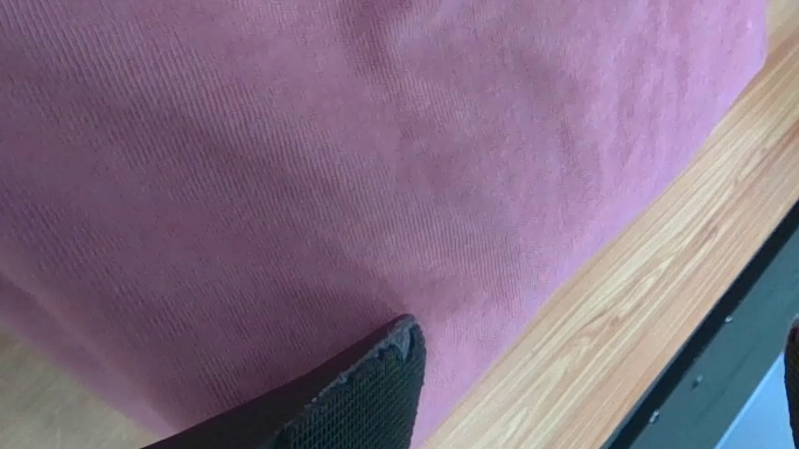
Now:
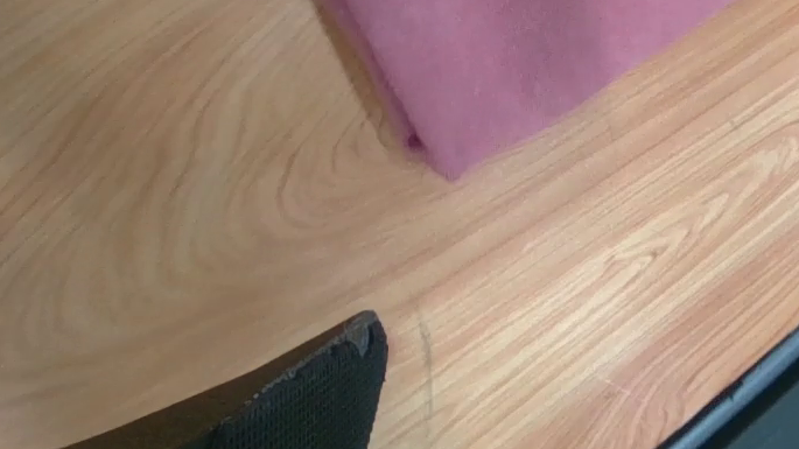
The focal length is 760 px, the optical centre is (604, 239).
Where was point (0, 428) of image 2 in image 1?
out of view
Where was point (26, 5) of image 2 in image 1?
out of view
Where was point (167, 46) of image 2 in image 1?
out of view
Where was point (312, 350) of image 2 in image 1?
on the gripper
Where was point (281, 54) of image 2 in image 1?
out of view
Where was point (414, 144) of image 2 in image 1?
out of view
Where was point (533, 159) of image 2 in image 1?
out of view
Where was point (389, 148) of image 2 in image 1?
out of view
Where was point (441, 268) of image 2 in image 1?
out of view
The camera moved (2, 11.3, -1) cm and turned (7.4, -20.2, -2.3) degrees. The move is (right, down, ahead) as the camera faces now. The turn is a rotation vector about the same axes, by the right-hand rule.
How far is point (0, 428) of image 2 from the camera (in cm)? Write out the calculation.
In image 1: out of view, so can't triangulate
Estimated depth ~ 16.7 cm
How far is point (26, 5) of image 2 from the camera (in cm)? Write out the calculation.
In image 1: out of view, so can't triangulate
Estimated depth ~ 14.3 cm
